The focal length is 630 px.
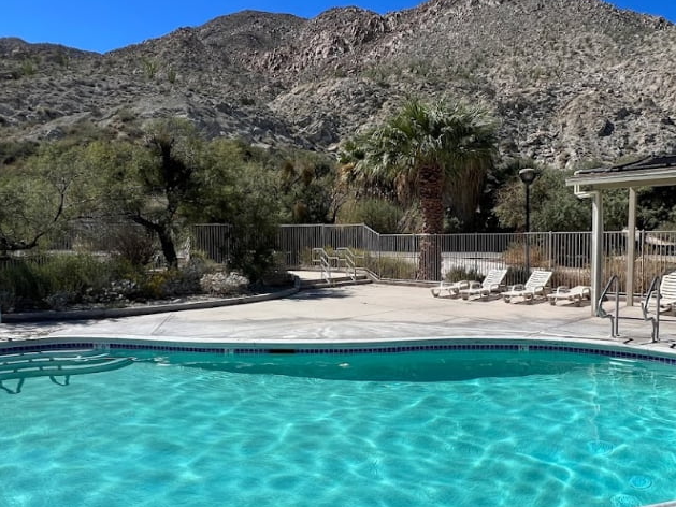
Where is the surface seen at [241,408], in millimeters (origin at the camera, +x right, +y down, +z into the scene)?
(-1124, 1849, 7564)

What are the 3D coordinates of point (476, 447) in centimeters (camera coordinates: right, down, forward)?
(135, 189, 590)

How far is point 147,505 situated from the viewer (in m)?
5.05

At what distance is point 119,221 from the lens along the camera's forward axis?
16.6m

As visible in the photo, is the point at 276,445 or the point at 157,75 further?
the point at 157,75

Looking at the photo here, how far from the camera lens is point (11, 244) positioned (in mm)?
14306

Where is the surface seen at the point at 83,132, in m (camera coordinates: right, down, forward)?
(-15.36, -7.29, 41.70)

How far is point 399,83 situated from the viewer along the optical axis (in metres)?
58.7

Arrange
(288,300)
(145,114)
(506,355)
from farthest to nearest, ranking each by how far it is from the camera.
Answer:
1. (145,114)
2. (288,300)
3. (506,355)

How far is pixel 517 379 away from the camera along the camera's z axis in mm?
8163

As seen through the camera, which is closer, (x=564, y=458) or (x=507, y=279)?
(x=564, y=458)

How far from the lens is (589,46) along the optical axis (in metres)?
59.2

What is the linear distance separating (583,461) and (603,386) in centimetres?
256

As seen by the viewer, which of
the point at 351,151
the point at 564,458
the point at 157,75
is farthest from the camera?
the point at 157,75

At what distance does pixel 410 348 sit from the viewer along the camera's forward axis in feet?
31.0

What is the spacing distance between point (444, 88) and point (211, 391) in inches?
1960

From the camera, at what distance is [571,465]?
17.4 ft

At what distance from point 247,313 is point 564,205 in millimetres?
17563

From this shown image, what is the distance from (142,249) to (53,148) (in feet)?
13.6

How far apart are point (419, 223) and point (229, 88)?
4049cm

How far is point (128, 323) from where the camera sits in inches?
479

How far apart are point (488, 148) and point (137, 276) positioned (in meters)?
10.9

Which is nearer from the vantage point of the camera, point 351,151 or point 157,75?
point 351,151
